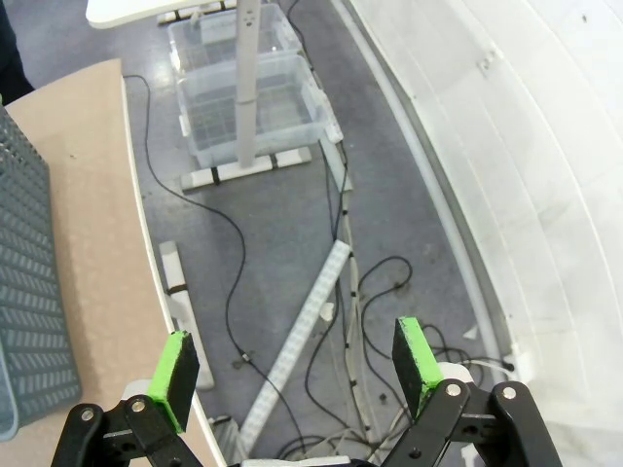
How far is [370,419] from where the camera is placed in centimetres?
115.0

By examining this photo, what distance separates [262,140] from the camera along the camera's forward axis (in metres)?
1.24

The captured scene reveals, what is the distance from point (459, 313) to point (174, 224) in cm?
115.0

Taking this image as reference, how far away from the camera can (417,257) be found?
52.92 inches

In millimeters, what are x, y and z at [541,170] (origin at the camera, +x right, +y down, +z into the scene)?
(703, -220, 905)

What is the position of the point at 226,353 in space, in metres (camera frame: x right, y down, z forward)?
(-0.291, 0.379, 1.151)

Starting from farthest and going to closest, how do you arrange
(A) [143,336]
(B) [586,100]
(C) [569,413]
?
(C) [569,413], (B) [586,100], (A) [143,336]

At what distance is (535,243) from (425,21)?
37.08 inches

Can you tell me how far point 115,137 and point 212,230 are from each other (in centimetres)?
91.8

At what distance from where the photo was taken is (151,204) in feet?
4.08

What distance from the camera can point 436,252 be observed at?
1361 mm

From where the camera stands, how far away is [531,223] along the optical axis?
1009 mm

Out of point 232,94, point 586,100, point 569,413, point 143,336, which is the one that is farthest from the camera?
point 232,94

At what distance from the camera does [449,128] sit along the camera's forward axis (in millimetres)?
1284

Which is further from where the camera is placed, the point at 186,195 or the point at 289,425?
the point at 186,195

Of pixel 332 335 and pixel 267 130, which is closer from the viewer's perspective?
pixel 332 335

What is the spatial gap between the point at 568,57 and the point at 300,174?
1.03 meters

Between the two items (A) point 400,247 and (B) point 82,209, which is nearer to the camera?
(B) point 82,209

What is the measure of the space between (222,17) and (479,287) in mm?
1636

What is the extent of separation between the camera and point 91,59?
1.37 metres

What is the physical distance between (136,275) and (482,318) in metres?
1.34

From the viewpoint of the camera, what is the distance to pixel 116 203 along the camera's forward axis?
331mm

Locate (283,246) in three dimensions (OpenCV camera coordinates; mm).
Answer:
(-99, 13, 1277)
